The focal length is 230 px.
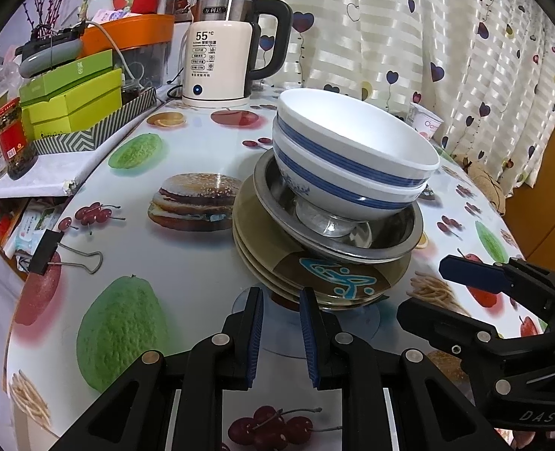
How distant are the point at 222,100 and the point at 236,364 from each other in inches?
17.32

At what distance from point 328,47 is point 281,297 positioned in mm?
622

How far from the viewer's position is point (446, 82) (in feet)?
1.49

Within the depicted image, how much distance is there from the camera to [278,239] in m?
0.15

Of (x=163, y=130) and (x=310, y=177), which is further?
(x=163, y=130)

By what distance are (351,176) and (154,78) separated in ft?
2.06

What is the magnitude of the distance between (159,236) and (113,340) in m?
0.09

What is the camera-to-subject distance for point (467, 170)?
612 millimetres

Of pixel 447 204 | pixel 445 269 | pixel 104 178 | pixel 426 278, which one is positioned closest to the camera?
pixel 445 269

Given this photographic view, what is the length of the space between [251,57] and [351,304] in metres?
0.44

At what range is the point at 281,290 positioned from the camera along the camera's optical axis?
0.464ft

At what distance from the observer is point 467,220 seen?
0.955ft

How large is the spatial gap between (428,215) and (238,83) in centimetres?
39.7

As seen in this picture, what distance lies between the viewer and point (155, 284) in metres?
0.15

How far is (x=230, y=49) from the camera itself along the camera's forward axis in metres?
0.32

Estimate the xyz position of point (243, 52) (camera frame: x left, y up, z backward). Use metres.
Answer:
(0.062, 0.320, -0.336)

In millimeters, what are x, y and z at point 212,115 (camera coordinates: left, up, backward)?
(113, 193, -362)

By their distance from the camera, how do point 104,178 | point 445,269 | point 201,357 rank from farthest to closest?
point 104,178 → point 445,269 → point 201,357

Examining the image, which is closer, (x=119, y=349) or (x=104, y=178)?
(x=119, y=349)

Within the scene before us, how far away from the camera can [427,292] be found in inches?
7.16

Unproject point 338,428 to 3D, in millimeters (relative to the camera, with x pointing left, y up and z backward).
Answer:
(-38, -125, -98)

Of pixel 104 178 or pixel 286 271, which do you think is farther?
pixel 104 178

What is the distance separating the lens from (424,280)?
0.19 m
